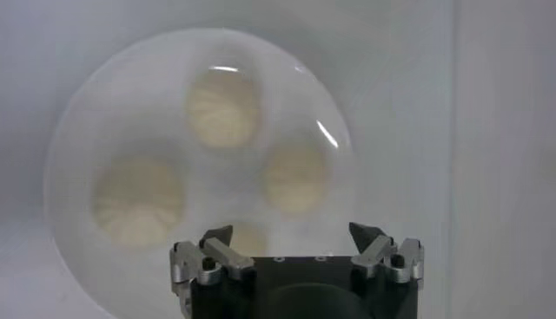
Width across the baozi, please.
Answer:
about 7.9 cm
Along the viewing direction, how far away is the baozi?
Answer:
about 30.6 cm
